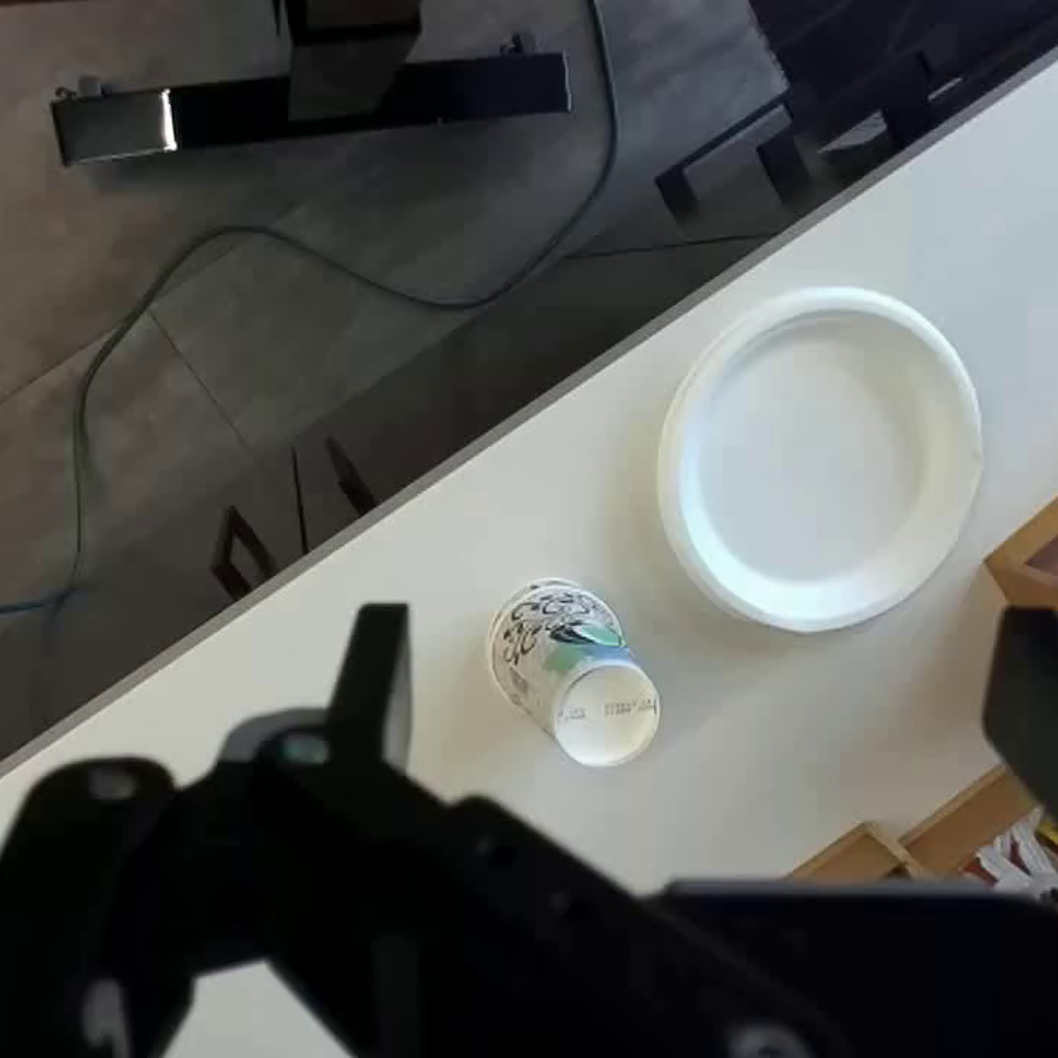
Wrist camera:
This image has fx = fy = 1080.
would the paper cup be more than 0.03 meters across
yep

